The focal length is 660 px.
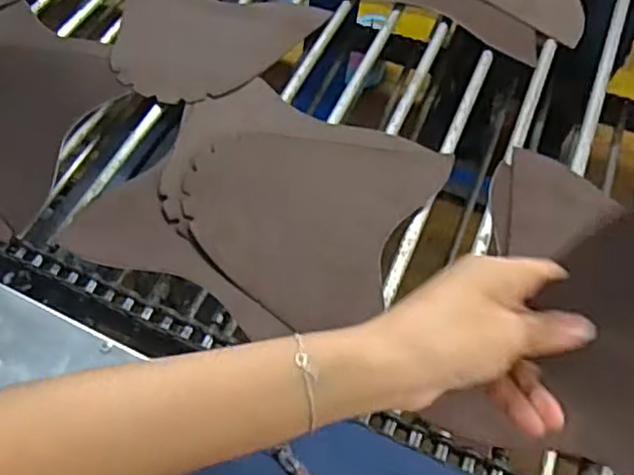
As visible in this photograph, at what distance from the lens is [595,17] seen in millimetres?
837

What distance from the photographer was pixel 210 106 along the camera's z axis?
0.68 metres

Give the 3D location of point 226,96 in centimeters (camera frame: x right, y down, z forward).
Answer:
(-9.9, -15.0, 69.1)

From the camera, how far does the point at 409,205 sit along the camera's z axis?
63.8 centimetres

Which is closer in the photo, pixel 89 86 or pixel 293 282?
pixel 293 282

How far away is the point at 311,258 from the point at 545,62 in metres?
0.37

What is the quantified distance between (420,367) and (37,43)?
0.60 m

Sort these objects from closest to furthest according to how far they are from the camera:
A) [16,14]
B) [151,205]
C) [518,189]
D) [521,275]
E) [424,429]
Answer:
[521,275] < [424,429] < [151,205] < [518,189] < [16,14]

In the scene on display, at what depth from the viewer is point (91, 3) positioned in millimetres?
766

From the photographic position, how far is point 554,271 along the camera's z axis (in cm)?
36.7

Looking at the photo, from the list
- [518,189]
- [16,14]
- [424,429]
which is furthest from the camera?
[16,14]

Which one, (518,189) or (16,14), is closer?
(518,189)

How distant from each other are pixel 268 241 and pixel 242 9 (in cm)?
34.2

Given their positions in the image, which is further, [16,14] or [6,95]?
[16,14]

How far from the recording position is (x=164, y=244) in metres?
0.58

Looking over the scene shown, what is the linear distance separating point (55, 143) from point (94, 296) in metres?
0.18

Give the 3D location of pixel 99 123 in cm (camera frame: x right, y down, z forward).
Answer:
(-22.5, -11.8, 64.7)

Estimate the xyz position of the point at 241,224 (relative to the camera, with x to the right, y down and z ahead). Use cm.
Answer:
(-7.1, -1.2, 59.4)

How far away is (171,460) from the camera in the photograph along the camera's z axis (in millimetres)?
311

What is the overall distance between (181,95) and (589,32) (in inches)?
18.66

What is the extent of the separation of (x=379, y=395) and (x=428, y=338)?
3.5 centimetres

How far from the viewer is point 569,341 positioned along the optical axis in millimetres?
372

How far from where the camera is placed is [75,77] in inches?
26.65
